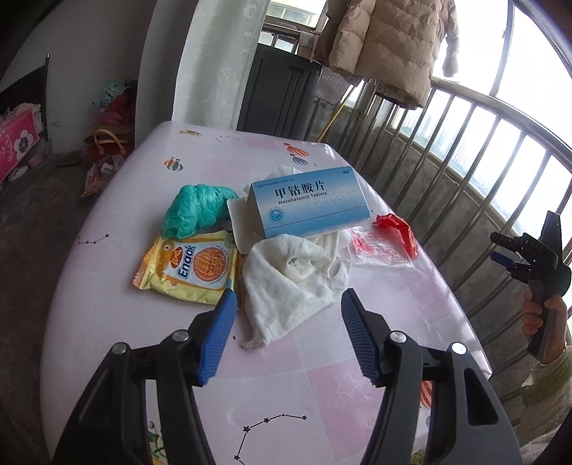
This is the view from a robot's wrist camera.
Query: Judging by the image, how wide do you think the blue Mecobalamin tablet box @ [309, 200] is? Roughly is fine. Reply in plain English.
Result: To grasp the blue Mecobalamin tablet box @ [309, 200], the gripper must open about 74 millimeters.
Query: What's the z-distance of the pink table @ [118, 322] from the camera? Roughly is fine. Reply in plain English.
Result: Relative to the camera, the pink table @ [118, 322] sits at a depth of 141 millimeters.
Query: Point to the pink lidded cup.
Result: This image doesn't seem to have a pink lidded cup in it.
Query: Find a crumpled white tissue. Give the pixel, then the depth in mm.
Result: [293, 283], 214 millimeters
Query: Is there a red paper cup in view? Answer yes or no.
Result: No
